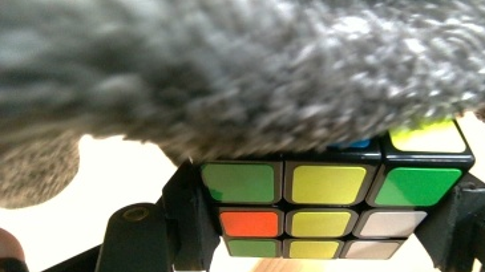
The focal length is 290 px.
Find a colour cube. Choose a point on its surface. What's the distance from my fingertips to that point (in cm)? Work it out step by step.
Where the fingertips would meet: pixel (306, 173), depth ≈ 11.4 cm
Colour cube: pixel (334, 203), depth ≈ 8.0 cm
Forward = object depth − fingertip depth = 8.0 − 11.4 = -3.4 cm
Right of the fingertips ≈ 0.5 cm
Down from the fingertips ≈ 0.6 cm
Distance = √(forward² + right² + down²) = √((-3.4)² + 0.5² + 0.6²) = 3.5 cm
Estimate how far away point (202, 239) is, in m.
0.08
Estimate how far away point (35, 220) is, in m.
0.22
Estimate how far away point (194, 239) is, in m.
0.08
